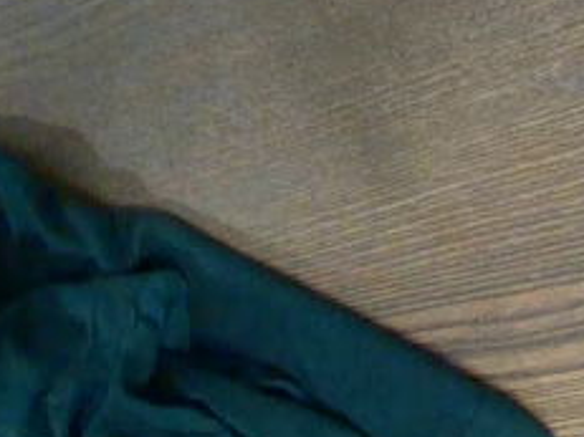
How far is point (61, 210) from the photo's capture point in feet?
1.185

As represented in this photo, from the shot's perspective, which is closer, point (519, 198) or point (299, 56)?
point (519, 198)

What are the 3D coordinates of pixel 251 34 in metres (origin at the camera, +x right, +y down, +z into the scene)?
(-0.012, -0.066, 0.313)

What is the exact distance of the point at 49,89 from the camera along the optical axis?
36.9 cm

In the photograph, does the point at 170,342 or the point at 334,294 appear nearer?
the point at 334,294

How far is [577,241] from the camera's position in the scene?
0.250m

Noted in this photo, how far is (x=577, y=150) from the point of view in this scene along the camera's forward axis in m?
0.249

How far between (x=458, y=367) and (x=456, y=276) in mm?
32

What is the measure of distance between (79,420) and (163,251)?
7.7cm

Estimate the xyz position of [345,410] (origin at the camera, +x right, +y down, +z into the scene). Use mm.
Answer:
(20, 70, 297)

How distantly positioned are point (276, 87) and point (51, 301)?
131mm

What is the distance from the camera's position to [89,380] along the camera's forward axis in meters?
0.344

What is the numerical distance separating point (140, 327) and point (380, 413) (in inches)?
4.01

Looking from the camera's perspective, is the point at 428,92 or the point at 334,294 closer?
the point at 428,92

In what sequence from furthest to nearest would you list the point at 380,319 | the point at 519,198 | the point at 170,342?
the point at 170,342 > the point at 380,319 > the point at 519,198

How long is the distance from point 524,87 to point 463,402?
10.7 cm

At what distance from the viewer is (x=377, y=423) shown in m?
0.290

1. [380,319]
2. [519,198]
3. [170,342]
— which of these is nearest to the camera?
[519,198]

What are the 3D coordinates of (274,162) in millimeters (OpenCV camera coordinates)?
(-5, -20, 312)

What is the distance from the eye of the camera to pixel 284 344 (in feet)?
1.015

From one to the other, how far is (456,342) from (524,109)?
0.268ft

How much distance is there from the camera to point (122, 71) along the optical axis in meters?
0.347

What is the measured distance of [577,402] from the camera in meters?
0.253
